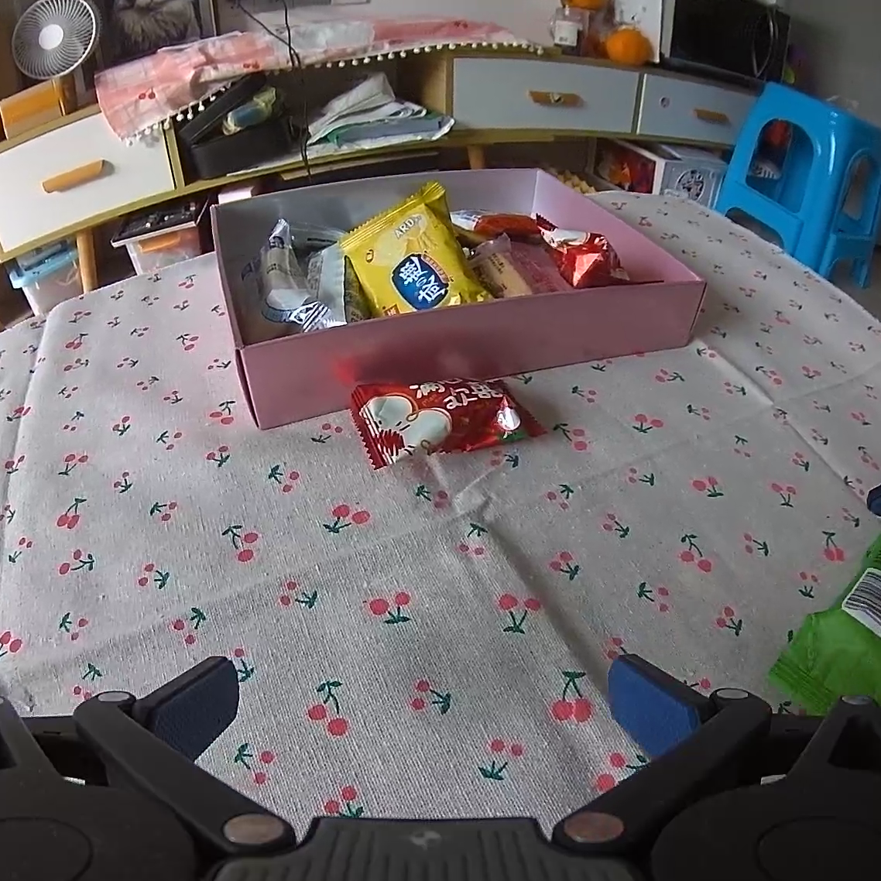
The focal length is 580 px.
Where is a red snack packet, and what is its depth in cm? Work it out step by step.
Pixel: (443, 417)
Endpoints: (357, 429), (513, 400)
Size in the image = √((513 − 357)² + (429 − 400)²) = 159 px
Physical size ≈ 6.7 cm
Distance from the camera = focal length × physical size ÷ size in the image = 580 × 6.7 ÷ 159 = 24.4 cm
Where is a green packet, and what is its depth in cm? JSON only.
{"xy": [875, 618], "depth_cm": 14.3}
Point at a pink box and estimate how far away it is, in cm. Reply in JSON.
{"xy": [473, 363], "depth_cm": 26.1}
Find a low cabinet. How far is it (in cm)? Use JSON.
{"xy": [71, 177], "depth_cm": 73.6}
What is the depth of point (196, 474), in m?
0.232
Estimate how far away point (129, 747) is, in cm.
7.4
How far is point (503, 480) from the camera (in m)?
0.234
